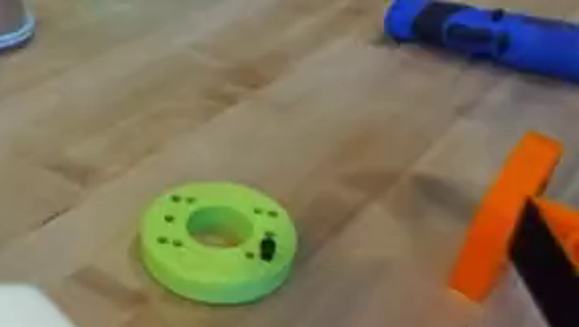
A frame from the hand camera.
### Is the spot at pixel (149, 206) farther from the camera than the spot at pixel (112, 19), or is it the other way around? Use a full sentence.
Between the spot at pixel (149, 206) and the spot at pixel (112, 19), the object deeper in the scene is the spot at pixel (112, 19).

### Is the spot at pixel (486, 279) farther from the camera than the screwdriver seen at (515, 37), or is it the other way around? Use a full sentence.
Between the spot at pixel (486, 279) and the screwdriver seen at (515, 37), the object deeper in the scene is the screwdriver seen at (515, 37).

### Is the spot at pixel (447, 100) farther from the camera than the spot at pixel (191, 317), or is it the other way around? Use a full sentence.
Between the spot at pixel (447, 100) and the spot at pixel (191, 317), the object deeper in the scene is the spot at pixel (447, 100).

### What's the distance from my viewpoint to the spot at pixel (175, 9)? A rough figure will do. Use a full sentence.
By my estimate, the spot at pixel (175, 9) is 700 mm from the camera.

### What's the z-distance of the spot at pixel (246, 27) from the camera? A rough figure will do. Use a full sentence.
The estimated depth of the spot at pixel (246, 27) from the camera is 684 mm.

### Measure how far the screwdriver seen at (515, 37) and the spot at pixel (175, 9) are from each other. A rough figure will do. Use a full sentence.
The spot at pixel (175, 9) lies at a distance from the screwdriver seen at (515, 37) of about 296 mm.

### Please determine how far apart the spot at pixel (486, 279) and the spot at pixel (149, 206) are. A rough figure will do. Use a full sentence.
The real-world distance between the spot at pixel (486, 279) and the spot at pixel (149, 206) is approximately 197 mm.

